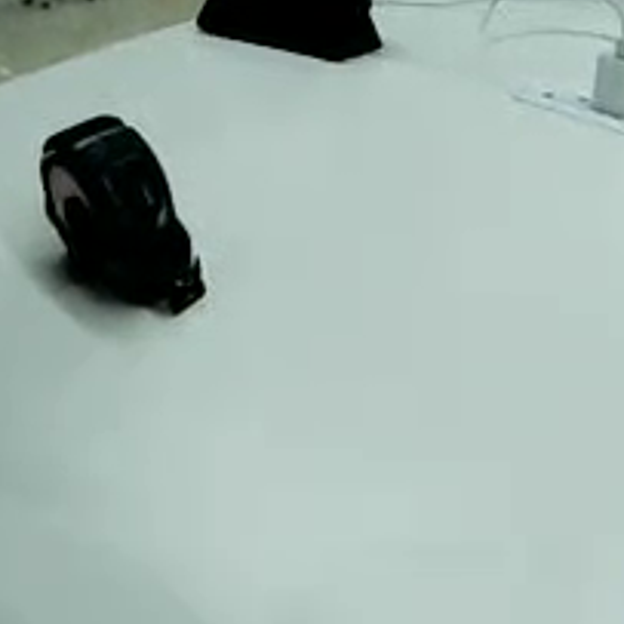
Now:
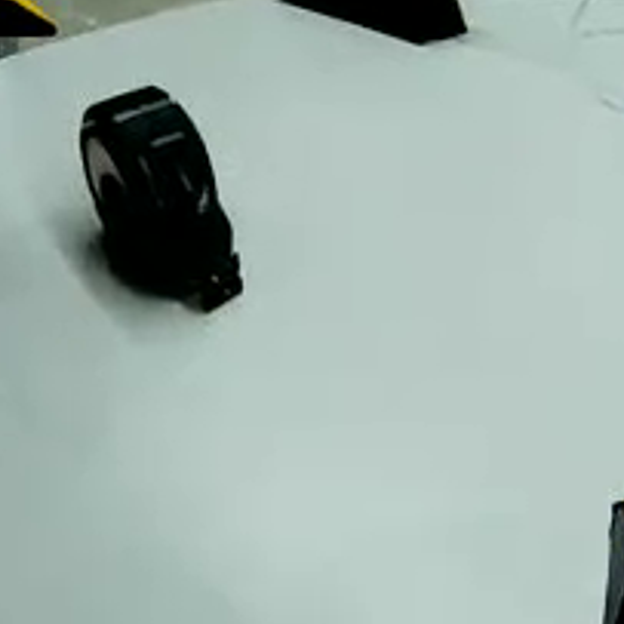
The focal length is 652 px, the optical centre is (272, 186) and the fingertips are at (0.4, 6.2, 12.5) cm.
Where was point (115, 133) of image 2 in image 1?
[76, 159]
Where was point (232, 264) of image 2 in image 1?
[194, 269]
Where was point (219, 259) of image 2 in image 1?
[182, 266]
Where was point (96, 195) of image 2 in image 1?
[59, 219]
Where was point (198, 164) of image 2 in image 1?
[156, 180]
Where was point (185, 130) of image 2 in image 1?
[141, 151]
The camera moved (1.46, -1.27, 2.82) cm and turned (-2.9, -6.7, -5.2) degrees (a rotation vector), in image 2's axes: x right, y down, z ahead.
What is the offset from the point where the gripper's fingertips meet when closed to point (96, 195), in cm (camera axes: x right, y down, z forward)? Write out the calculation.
Match in image 1: (59, 219)
Lens distortion: too large to triangulate
Depth ≈ 33.6 cm
Right of the camera ≈ -9.3 cm
Down from the camera ≈ 0.4 cm
From the fingertips = (right, down, depth) - fingertips = (-9.3, 0.4, 33.6) - (0.4, 6.2, 12.5) = (-9.7, -5.8, 21.1) cm
Is that point where the fingertips would close? no
